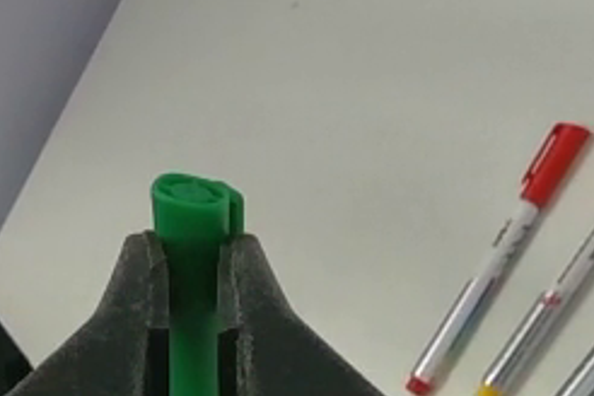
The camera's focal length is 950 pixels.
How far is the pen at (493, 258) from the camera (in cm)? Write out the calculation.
Actual span ≈ 14.2 cm
Edge pixels: (411, 393), (576, 123)
Span in pixels = √((576 - 411)² + (393 - 123)²) = 316 px
Depth = focal length × actual span / span in pixels = 950 × 14.2 / 316 = 42.7 cm
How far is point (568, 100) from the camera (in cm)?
44.2
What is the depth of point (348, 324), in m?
0.48
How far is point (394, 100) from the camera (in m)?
0.53
